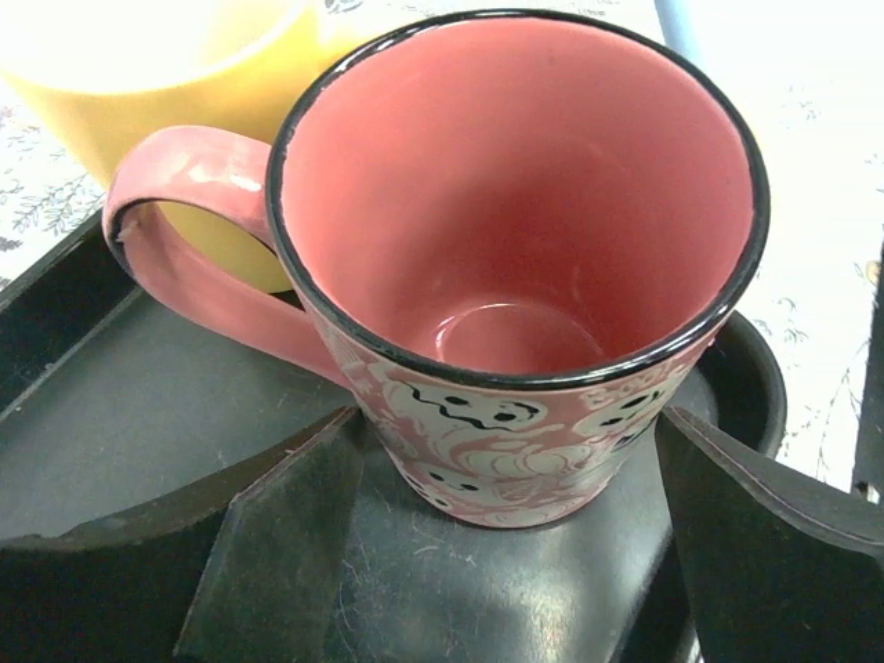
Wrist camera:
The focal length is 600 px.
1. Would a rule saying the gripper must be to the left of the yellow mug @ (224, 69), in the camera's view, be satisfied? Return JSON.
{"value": "no"}
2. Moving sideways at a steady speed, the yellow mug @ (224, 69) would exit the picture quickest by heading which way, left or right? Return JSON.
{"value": "left"}
